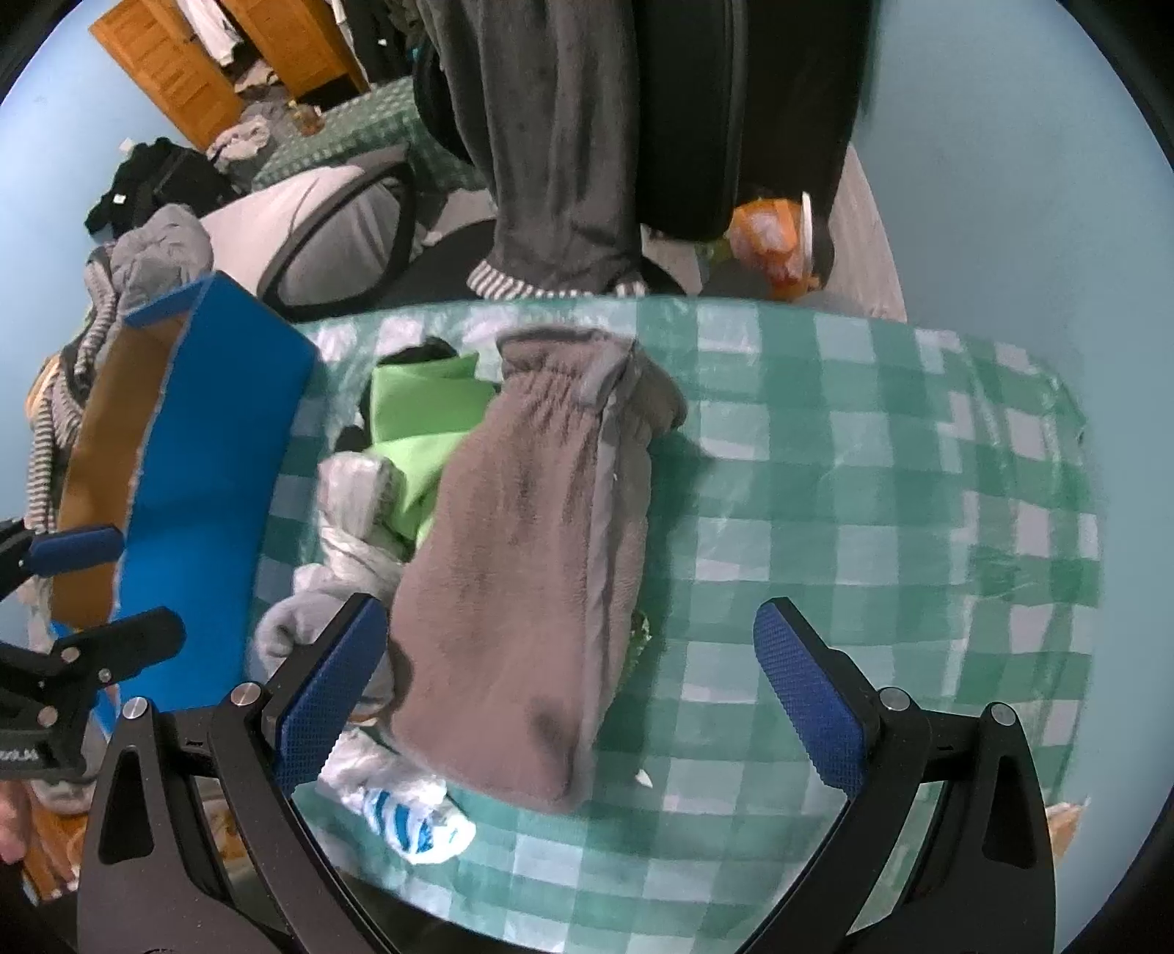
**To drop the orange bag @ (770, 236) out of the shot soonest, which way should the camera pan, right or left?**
left

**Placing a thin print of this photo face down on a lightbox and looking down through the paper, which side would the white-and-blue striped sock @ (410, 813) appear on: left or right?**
right

